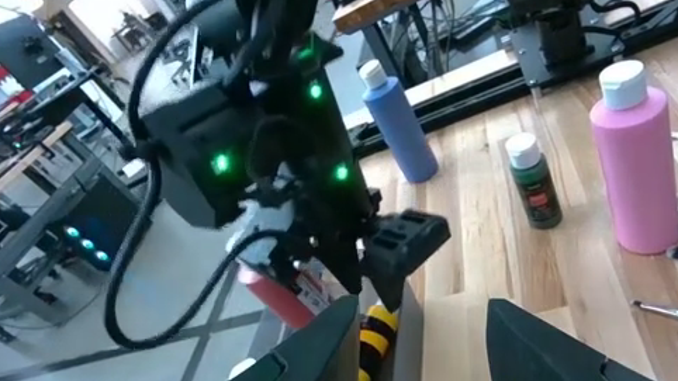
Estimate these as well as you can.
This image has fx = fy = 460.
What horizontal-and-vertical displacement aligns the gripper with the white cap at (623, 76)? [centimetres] Right: 14.9 centimetres; up: 6.0 centimetres
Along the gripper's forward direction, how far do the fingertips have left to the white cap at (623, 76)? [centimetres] Approximately 22.6 centimetres
